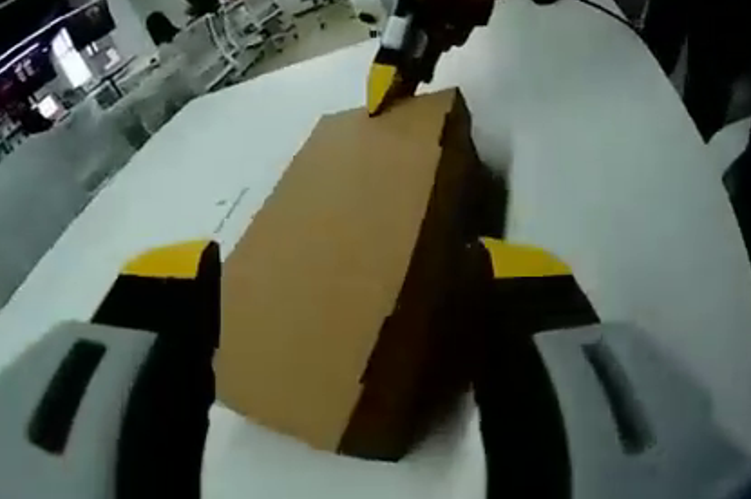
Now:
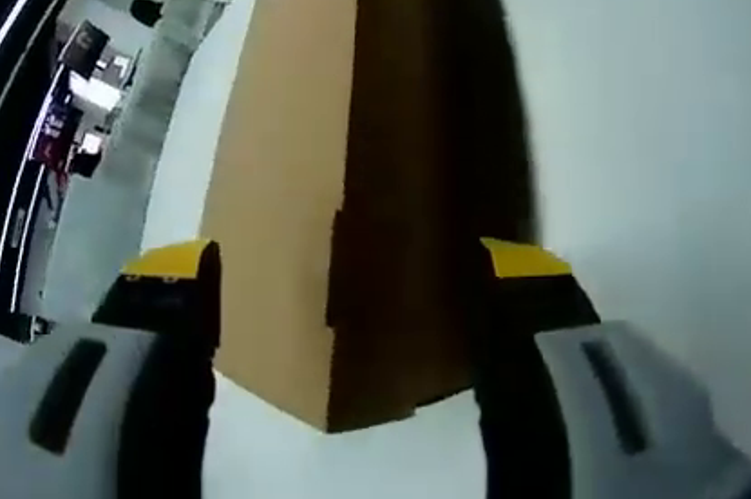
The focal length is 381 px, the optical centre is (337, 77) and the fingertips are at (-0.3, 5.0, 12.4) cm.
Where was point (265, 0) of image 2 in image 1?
[327, 128]
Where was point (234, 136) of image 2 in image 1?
[274, 221]
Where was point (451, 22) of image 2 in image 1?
[472, 211]
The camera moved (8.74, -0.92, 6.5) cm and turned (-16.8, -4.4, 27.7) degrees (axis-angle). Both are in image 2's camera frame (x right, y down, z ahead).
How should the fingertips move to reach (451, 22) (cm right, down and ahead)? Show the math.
Match in image 1: (472, 211)
Lens distortion: too large to triangulate
Estimated depth ≈ 24.6 cm
Right of the camera ≈ 7.6 cm
Down from the camera ≈ -3.7 cm
From the fingertips = (right, down, depth) - fingertips = (7.6, -3.7, 24.6) - (-0.3, 5.0, 12.4) = (7.9, -8.7, 12.2) cm
Between the fingers? no
